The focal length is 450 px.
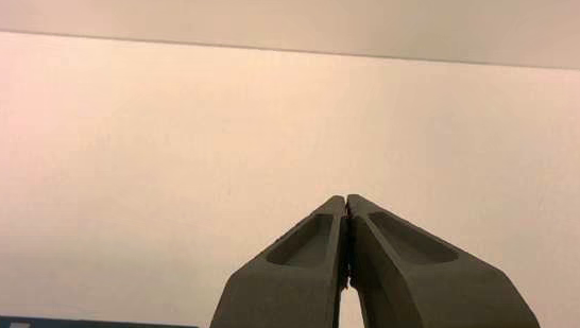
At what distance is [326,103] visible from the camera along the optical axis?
0.59m

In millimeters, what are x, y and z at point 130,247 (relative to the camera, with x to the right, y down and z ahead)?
(-172, 90, 510)

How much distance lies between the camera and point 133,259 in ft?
1.65

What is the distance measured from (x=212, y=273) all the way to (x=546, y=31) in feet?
1.65

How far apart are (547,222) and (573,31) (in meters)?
0.26

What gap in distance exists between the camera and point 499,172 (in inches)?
20.13

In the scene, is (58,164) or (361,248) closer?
(361,248)

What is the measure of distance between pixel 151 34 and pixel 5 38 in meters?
0.24

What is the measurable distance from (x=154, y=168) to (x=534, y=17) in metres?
0.51

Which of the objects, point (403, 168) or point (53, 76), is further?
point (53, 76)

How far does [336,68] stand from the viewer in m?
0.63

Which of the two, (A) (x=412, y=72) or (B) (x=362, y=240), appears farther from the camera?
(A) (x=412, y=72)

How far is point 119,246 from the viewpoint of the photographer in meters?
0.51

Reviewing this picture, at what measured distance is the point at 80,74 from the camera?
669 mm

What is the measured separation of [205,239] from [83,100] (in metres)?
0.29

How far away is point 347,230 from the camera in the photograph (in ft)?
0.41

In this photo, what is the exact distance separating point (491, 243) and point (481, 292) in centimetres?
43.5

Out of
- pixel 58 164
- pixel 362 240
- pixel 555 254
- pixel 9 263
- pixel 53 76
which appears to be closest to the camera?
pixel 362 240

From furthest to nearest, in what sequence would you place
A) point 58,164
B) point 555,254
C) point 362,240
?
point 58,164
point 555,254
point 362,240

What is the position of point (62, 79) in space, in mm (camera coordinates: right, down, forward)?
(-329, -124, 669)

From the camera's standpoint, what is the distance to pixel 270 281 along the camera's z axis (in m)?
0.08

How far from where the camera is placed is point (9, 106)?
0.65 m

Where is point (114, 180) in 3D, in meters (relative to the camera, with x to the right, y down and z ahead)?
(-0.210, 0.019, 0.561)
